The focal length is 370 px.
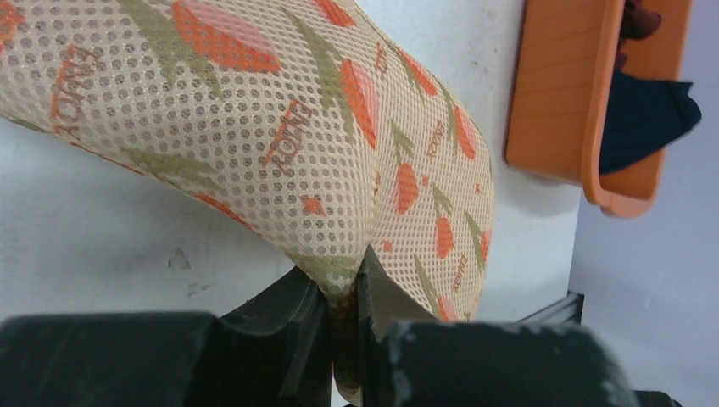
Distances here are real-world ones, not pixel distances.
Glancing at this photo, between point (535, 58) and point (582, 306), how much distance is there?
49.8 cm

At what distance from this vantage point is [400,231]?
0.159m

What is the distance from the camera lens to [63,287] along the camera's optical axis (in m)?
0.176

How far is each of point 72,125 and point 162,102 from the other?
22mm

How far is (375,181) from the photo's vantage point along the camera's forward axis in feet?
0.371

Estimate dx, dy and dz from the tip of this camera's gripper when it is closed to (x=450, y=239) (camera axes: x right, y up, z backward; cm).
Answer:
(5.3, 0.1, -4.0)

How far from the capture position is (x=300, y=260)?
0.097 metres

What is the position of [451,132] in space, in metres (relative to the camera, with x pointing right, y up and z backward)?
(0.047, 0.038, -0.184)

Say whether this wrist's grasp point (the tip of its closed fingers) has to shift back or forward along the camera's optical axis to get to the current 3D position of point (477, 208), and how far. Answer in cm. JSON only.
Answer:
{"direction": "forward", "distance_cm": 6.2}

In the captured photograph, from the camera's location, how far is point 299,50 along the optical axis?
0.317ft

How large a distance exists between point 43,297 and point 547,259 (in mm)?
580

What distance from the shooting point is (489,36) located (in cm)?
37.9

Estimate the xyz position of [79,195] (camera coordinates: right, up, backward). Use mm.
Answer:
(-135, 6, -176)

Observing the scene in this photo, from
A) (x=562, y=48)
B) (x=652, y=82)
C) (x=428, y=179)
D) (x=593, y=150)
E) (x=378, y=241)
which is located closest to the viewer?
(x=378, y=241)

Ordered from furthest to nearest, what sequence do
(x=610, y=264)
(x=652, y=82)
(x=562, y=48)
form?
(x=610, y=264), (x=652, y=82), (x=562, y=48)

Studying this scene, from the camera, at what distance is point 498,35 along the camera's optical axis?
0.390 m

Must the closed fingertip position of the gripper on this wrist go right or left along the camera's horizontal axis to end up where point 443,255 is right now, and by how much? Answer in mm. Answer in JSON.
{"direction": "right", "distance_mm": 48}

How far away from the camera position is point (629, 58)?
0.518m

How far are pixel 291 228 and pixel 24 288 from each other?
159 millimetres

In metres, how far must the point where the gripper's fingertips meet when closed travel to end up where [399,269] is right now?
0.028

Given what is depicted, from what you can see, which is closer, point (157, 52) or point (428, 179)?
point (157, 52)

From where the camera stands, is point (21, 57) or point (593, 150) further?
point (593, 150)

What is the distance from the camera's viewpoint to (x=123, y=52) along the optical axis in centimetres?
8.1

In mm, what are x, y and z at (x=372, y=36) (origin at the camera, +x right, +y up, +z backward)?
(6, 62, -133)

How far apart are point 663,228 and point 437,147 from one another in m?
0.597

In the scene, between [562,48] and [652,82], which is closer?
[562,48]
